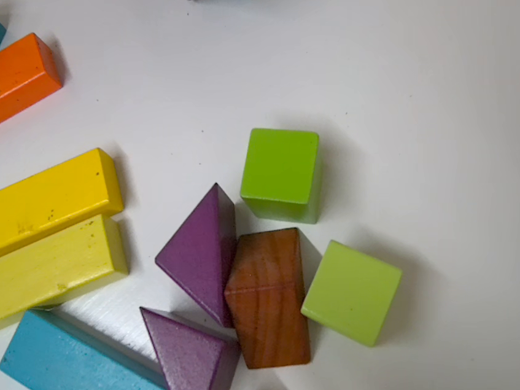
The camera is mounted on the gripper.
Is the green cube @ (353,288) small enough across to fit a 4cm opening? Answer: yep
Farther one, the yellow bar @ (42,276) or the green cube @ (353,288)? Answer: Seen from the camera, of the yellow bar @ (42,276) and the green cube @ (353,288) the further one is the yellow bar.
